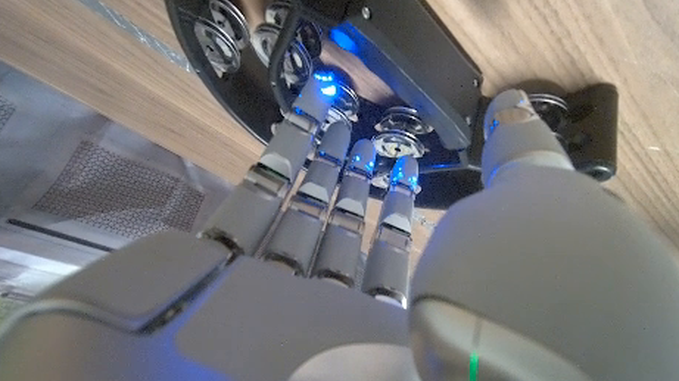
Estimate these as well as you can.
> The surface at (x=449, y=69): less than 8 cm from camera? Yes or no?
no
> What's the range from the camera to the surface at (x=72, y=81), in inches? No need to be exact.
16 in
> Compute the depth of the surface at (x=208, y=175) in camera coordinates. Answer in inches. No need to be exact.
21 in
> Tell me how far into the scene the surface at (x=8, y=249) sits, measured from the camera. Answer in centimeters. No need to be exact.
40 cm
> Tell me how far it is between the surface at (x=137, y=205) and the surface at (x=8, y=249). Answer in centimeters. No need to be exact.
13 cm
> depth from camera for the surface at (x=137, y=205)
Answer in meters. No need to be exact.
0.46 m
